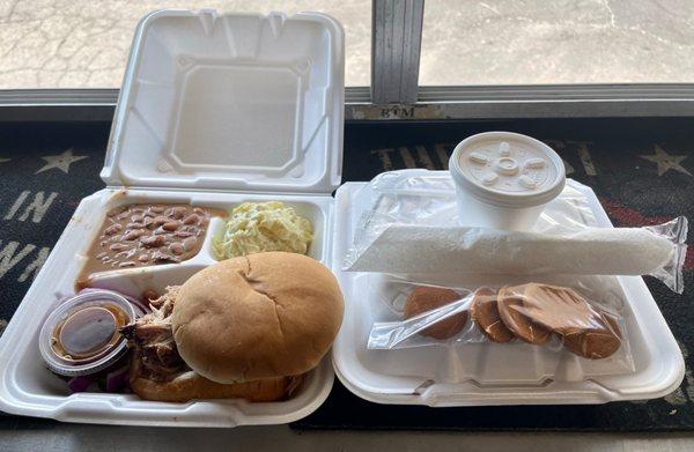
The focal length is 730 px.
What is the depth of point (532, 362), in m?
0.50
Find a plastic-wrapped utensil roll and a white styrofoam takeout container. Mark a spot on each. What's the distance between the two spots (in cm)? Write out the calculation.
Plastic-wrapped utensil roll: pixel (460, 246), depth ≈ 52.6 cm
White styrofoam takeout container: pixel (488, 357), depth ≈ 50.6 cm
Offset in the image plane ≈ 7.9 cm
Depth offset = 52.6 - 50.6 = 2.0 cm
Total distance = sqrt(offset in the image plane^2 + depth offset^2) = sqrt(7.9^2 + 2.0^2) = 8.1 cm
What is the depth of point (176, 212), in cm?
63.2
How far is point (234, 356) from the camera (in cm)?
47.4
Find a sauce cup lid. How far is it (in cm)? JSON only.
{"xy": [508, 169], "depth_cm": 51.3}
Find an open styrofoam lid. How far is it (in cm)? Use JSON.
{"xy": [231, 103], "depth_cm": 70.7}
